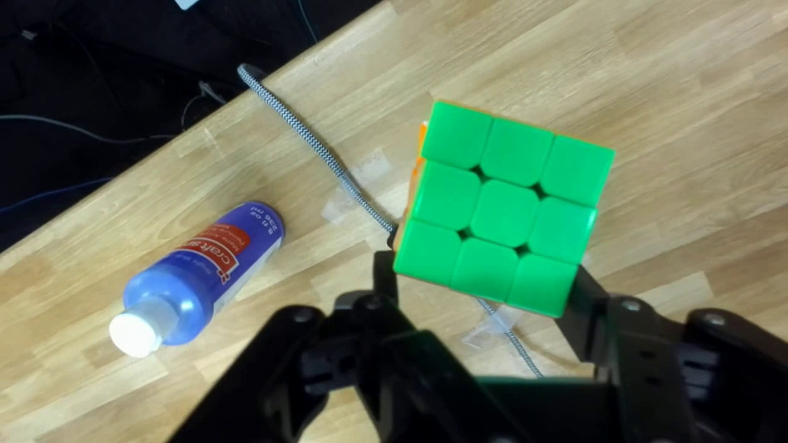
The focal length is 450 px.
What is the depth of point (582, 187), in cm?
13.9
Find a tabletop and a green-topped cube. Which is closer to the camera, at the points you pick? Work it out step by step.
Tabletop: pixel (678, 154), depth ≈ 32.5 cm
Green-topped cube: pixel (505, 211), depth ≈ 14.2 cm
Comparison: 14.2 < 32.5
Closer to the camera: green-topped cube
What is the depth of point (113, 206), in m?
0.403
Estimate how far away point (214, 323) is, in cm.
43.3
